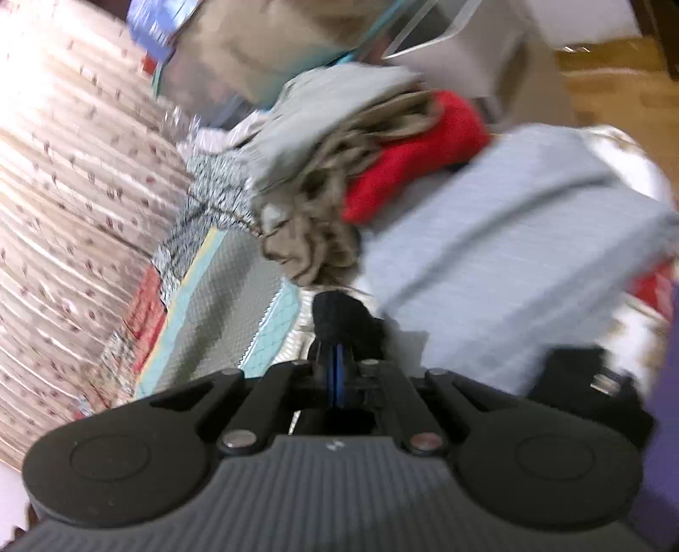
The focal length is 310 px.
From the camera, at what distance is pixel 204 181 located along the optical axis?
2.530 ft

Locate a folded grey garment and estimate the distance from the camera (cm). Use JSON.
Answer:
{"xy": [509, 238], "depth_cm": 17.7}

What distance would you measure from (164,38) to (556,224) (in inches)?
27.18

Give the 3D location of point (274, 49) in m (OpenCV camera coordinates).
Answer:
(-0.105, -0.387, 0.436)

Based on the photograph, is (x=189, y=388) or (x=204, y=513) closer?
(x=204, y=513)

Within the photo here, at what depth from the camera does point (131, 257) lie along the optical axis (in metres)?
1.121

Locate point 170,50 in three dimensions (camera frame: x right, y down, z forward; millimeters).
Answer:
(-335, -456, 454)

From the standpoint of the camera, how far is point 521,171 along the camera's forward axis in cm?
19.3

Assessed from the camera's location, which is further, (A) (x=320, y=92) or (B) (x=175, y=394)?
(A) (x=320, y=92)

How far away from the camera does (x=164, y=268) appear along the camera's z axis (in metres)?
0.803

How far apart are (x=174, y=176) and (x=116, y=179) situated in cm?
25.9

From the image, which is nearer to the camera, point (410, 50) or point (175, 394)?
point (175, 394)

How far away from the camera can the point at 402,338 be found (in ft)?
0.649

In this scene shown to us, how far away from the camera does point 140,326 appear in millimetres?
777

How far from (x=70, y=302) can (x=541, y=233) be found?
1.486 meters

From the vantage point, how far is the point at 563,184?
17.1 cm

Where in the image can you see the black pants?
(340, 319)

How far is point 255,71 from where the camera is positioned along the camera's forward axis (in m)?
0.486

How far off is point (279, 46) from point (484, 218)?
0.463 m
